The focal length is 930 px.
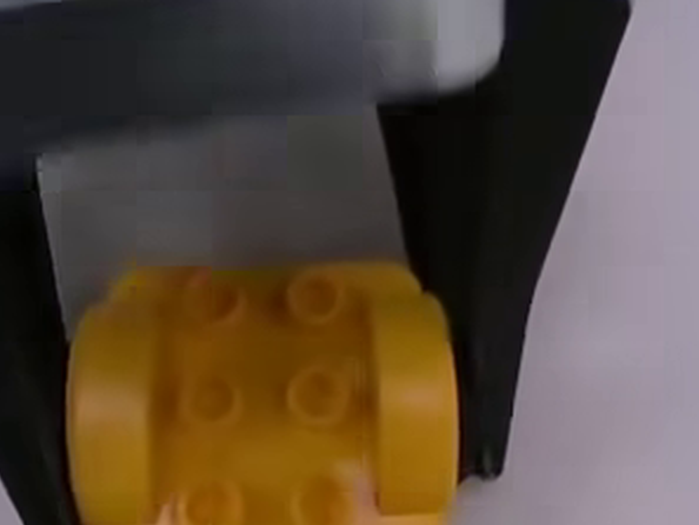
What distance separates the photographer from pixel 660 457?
6.18 inches

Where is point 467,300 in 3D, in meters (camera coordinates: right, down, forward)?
(0.016, 0.005, 0.124)

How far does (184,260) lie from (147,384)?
60 mm

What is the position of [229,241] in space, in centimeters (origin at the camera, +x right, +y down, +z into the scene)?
(-2.2, -0.4, 17.3)

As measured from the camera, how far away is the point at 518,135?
10.7cm

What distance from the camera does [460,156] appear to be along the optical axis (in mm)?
116

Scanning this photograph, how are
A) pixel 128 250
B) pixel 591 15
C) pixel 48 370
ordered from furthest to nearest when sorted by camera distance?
pixel 128 250 → pixel 48 370 → pixel 591 15

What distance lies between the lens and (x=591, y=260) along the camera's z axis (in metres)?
0.173

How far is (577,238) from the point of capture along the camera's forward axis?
6.87 inches

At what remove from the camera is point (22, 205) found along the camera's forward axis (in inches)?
4.40

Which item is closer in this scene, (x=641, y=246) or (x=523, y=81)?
(x=523, y=81)

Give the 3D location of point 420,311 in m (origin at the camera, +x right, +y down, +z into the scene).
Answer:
(0.009, 0.007, 0.121)

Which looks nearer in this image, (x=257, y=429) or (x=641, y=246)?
(x=257, y=429)

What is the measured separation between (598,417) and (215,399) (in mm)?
75

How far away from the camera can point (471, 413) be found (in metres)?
0.138

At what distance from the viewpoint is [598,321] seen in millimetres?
168

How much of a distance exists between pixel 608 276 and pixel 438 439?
0.072 metres

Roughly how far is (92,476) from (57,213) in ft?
0.244

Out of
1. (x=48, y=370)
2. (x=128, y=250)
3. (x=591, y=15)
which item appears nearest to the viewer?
(x=591, y=15)

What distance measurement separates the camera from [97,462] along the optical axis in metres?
0.112

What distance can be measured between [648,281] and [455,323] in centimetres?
5.9

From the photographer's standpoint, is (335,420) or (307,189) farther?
(307,189)

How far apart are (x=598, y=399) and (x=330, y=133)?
72 millimetres
